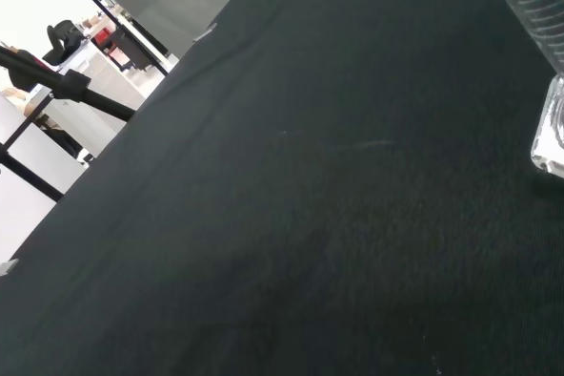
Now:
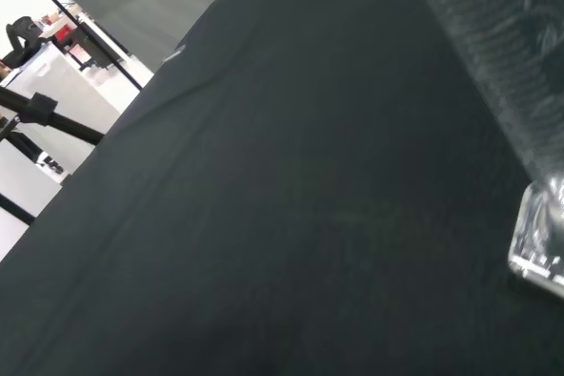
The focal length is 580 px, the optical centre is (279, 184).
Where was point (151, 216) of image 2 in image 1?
[178, 170]
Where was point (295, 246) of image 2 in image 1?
[316, 175]
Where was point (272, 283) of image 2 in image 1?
[292, 210]
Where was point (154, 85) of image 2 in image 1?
[187, 60]
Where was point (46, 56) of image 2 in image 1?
[85, 54]
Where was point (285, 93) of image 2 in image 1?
[311, 46]
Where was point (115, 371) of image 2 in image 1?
[137, 304]
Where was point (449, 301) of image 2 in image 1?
[468, 199]
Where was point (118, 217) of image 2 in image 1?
[146, 175]
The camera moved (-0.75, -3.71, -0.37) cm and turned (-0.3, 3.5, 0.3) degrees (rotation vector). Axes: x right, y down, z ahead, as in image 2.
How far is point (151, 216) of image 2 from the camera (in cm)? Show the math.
Same point in image 1: (178, 170)
Lens distortion: small
Corrected for the turn = (178, 170) rotated by (0.3, -3.5, -0.3) degrees = (141, 167)
Shift in y = 167 - 216 = -49 px
Pixels from centre = 167 - 184 = -17 px
Depth = (focal length · move down - pixels from centre · move ahead) / shift = (580 · (-3.71) - (-17) · (-0.37)) / (-49) = (-2151.8 - 6.29) / (-49) = -2158.09 / (-49) = 44.0 cm
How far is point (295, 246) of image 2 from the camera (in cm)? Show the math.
Same point in image 1: (316, 175)
Lens distortion: small
Corrected for the turn = (316, 175) rotated by (0.3, -3.5, -0.3) degrees = (280, 172)
Shift in y = 172 - 246 = -74 px
Pixels from centre = 172 - 184 = -12 px
Depth = (focal length · move down - pixels from centre · move ahead) / shift = (580 · (-3.71) - (-12) · (-0.37)) / (-74) = (-2151.8 - 4.44) / (-74) = -2156.24 / (-74) = 29.1 cm
